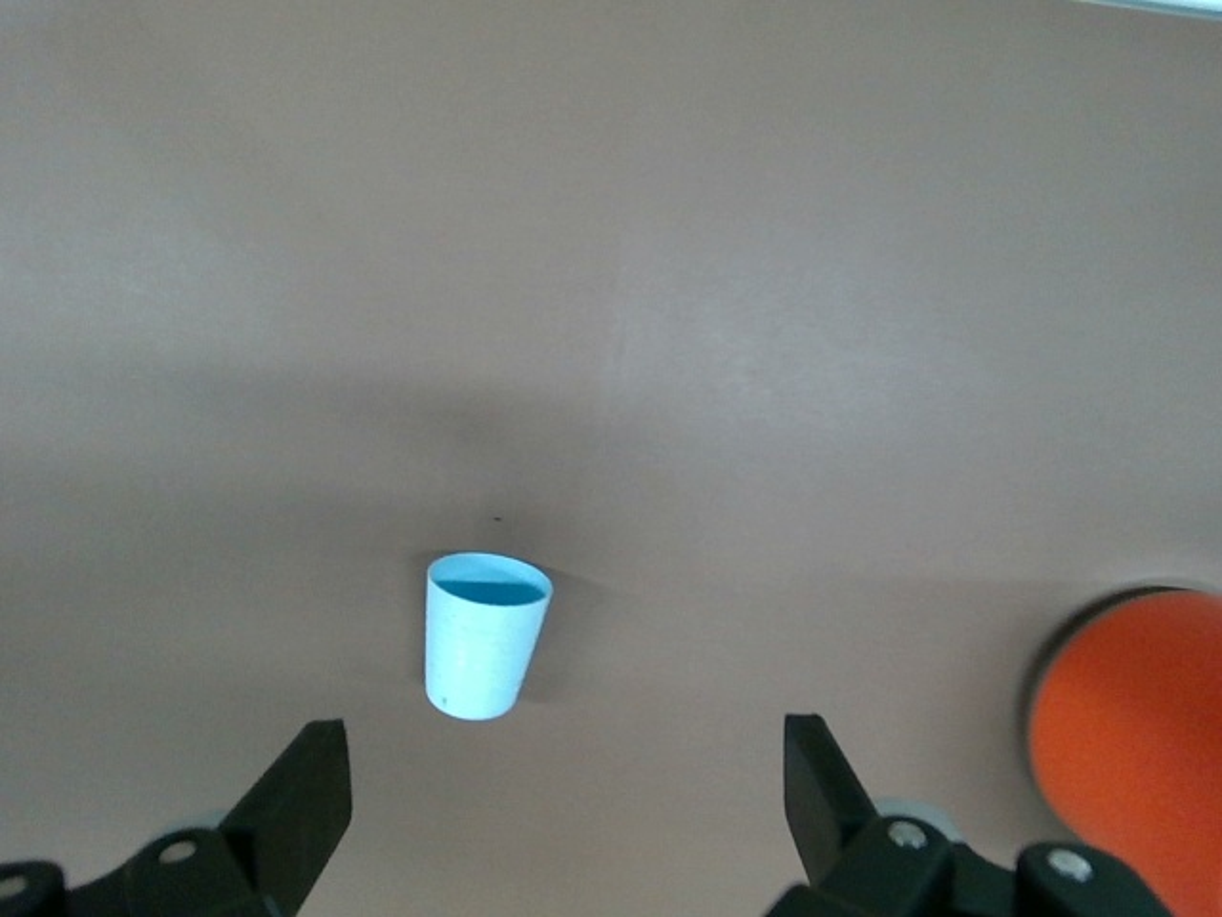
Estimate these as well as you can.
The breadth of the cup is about 6.6 cm.
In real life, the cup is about 10.0 cm long.
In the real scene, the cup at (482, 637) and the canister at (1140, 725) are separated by 36.2 cm, point to point.
